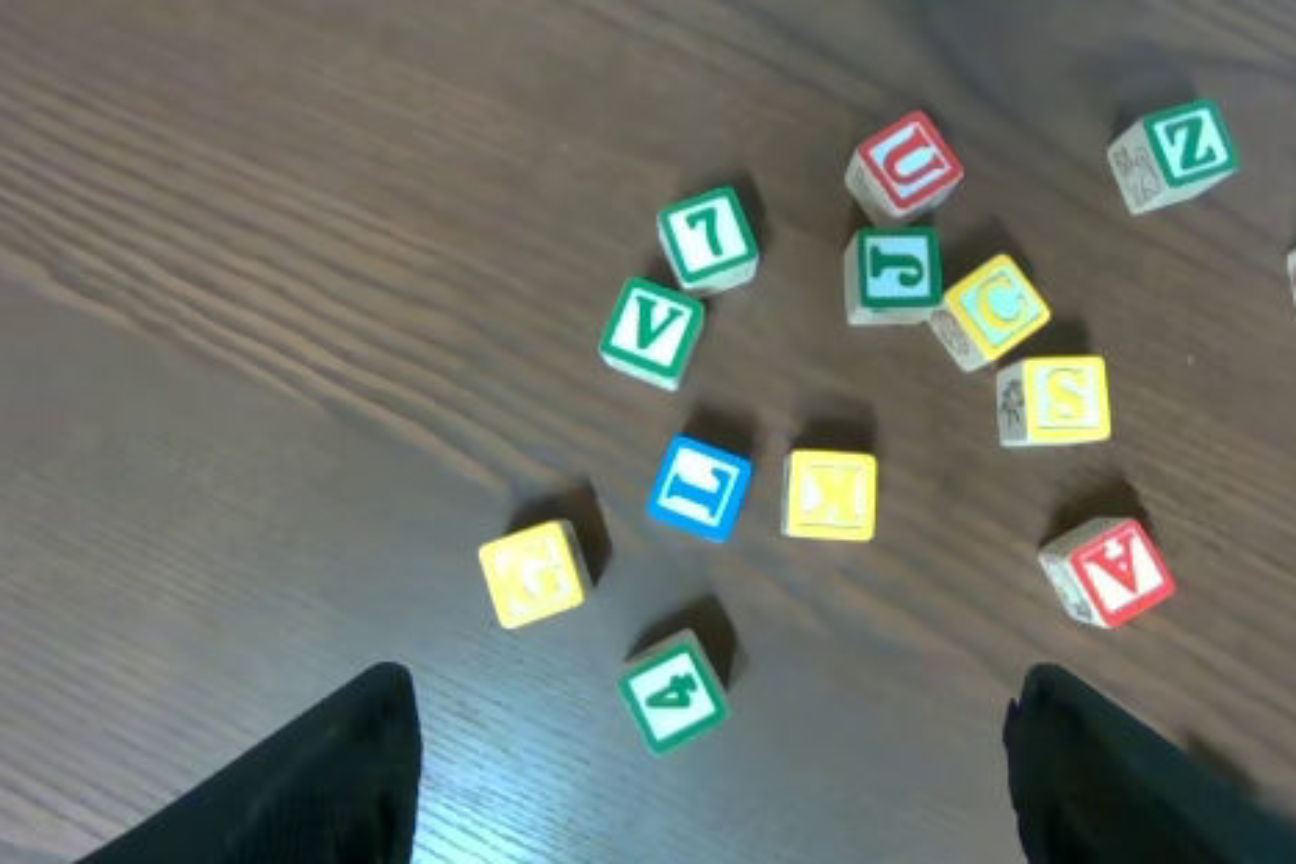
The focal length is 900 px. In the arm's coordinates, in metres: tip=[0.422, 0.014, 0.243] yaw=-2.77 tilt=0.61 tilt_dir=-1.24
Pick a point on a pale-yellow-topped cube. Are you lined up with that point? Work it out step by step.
Pale-yellow-topped cube: pixel (538, 577)
Where the gripper would land if lowered straight down: (680, 585)
Gap right in the image ~ -0.049 m
Gap up in the image ~ 0.004 m
Image right, in the arm's axes = (cos(yaw), sin(yaw)) = (cos(-2.77), sin(-2.77)) = (-0.932, -0.363)
Image up, in the arm's axes = (-sin(yaw), cos(yaw)) = (0.363, -0.932)
Move = gap right * image right + gap up * image up = -0.049 * (-0.932, -0.363) + 0.004 * (0.363, -0.932) = (0.047, 0.014) m
New position = tip + move = (0.422, 0.014) + (0.047, 0.014) = (0.469, 0.028) m
Length of the move = sqrt(0.047**2 + 0.014**2) = 0.049 m
Lined up (within 0.02 m)? 0.049 >= 0.02, so no
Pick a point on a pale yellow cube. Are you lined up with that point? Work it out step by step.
Pale yellow cube: pixel (1053, 411)
Where the gripper would land if lowered straight down: (680, 585)
Gap right in the image ~ 0.131 m
Gap up in the image ~ 0.065 m
Image right, in the arm's axes = (cos(yaw), sin(yaw)) = (cos(-2.77), sin(-2.77)) = (-0.932, -0.363)
Image up, in the arm's axes = (-sin(yaw), cos(yaw)) = (0.363, -0.932)
Move = gap right * image right + gap up * image up = 0.131 * (-0.932, -0.363) + 0.065 * (0.363, -0.932) = (-0.098, -0.108) m
New position = tip + move = (0.422, 0.014) + (-0.098, -0.108) = (0.324, -0.094) m
Length of the move = sqrt((-0.098)**2 + (-0.108)**2) = 0.146 m
Lined up (within 0.02 m)? 0.146 >= 0.02, so no
